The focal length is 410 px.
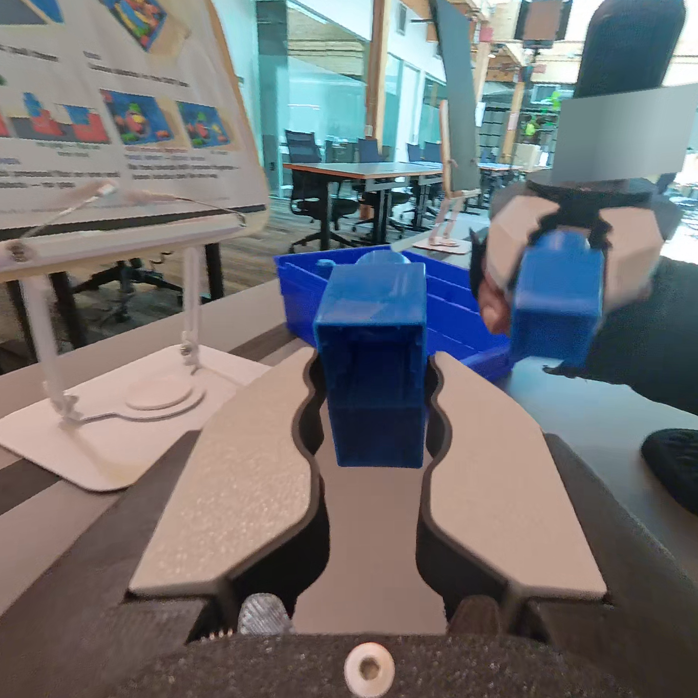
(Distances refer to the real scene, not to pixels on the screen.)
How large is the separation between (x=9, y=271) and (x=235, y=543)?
29.8cm

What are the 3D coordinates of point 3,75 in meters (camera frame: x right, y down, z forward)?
(-0.211, -0.164, 0.289)

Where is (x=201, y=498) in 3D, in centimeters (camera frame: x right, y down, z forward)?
(-2.7, 2.8, 7.5)

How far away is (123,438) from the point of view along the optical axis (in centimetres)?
36.5

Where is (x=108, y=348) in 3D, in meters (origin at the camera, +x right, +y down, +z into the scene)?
(-0.290, 0.007, 0.526)

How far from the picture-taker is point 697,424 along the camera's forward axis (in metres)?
0.431

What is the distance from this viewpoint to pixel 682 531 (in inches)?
11.45

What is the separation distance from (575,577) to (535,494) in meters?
0.017

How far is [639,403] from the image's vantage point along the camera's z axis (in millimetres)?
466

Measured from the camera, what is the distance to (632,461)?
367 millimetres

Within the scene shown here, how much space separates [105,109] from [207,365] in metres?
0.251

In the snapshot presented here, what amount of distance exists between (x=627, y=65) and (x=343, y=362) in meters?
0.232

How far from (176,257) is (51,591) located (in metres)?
3.943

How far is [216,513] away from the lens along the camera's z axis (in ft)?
0.235

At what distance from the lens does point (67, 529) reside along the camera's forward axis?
281 mm

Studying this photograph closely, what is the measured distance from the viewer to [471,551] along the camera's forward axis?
63 millimetres

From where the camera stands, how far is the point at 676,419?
43.8 cm
